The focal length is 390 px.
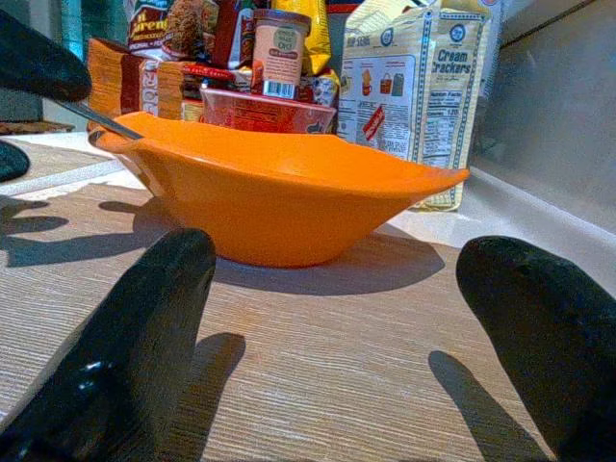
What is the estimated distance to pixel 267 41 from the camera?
0.358 metres

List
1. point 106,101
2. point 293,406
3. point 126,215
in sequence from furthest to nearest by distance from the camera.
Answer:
point 106,101
point 126,215
point 293,406

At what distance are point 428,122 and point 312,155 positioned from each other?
5.10 inches

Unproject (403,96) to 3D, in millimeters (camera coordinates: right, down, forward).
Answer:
(86, -117, 348)

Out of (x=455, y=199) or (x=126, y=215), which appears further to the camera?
(x=455, y=199)

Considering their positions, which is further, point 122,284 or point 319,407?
point 319,407

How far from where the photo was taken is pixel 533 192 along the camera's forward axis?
35.5cm

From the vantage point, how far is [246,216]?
0.493 ft

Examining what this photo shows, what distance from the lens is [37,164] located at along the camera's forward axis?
1.054 feet

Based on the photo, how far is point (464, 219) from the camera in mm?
374

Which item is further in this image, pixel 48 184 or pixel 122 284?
pixel 48 184

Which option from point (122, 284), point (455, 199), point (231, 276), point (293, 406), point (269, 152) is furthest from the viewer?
point (455, 199)

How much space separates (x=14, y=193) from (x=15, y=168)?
0.056ft

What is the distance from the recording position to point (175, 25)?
0.454m

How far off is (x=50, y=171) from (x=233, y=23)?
10.38 inches

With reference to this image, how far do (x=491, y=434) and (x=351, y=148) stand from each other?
21.9 centimetres

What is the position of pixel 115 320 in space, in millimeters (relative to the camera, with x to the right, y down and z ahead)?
(-30, 15, 61)

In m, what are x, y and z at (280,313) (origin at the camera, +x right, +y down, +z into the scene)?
(-0.010, 0.033, 0.152)

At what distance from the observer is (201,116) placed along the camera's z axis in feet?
1.396

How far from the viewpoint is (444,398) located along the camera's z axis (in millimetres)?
117

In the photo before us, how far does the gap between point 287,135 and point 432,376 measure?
22.1 cm

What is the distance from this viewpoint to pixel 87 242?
0.189m

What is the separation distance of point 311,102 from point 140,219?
0.887 ft
